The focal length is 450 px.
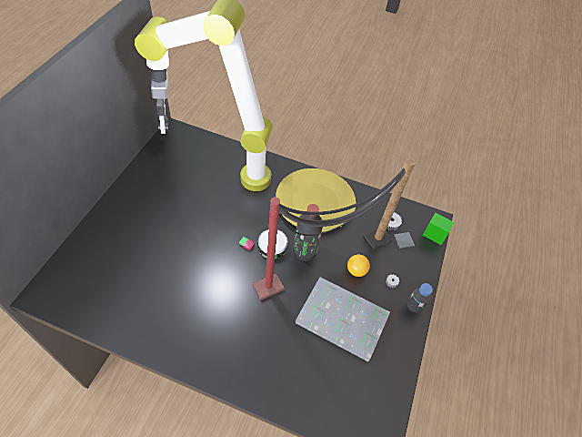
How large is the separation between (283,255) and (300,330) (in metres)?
0.224

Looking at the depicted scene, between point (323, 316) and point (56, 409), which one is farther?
point (56, 409)

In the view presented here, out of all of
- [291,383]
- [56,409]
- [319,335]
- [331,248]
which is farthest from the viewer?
[56,409]

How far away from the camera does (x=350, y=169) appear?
2466mm

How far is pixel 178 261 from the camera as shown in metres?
1.248

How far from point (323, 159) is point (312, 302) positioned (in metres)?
1.427

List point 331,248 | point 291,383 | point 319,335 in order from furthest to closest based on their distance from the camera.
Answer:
1. point 331,248
2. point 319,335
3. point 291,383

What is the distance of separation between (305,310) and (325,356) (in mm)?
123

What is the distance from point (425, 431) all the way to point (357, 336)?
0.839 metres

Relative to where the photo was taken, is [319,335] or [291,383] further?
[319,335]

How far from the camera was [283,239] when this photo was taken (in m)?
1.274

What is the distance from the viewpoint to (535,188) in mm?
2489

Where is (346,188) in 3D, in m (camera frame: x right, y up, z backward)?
(0.175, 0.097, -1.433)

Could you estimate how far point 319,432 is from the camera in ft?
3.347

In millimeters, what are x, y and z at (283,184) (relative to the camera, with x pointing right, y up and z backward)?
(-24, 107, -1421)

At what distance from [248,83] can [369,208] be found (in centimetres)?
43.5

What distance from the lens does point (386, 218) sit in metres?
1.235

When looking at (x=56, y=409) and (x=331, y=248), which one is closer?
(x=331, y=248)

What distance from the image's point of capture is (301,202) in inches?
55.00

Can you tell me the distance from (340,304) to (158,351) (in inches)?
18.53

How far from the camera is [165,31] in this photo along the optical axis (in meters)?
1.070

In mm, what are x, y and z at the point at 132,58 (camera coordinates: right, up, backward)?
(-445, 448, -1267)

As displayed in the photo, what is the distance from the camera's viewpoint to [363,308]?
1183mm
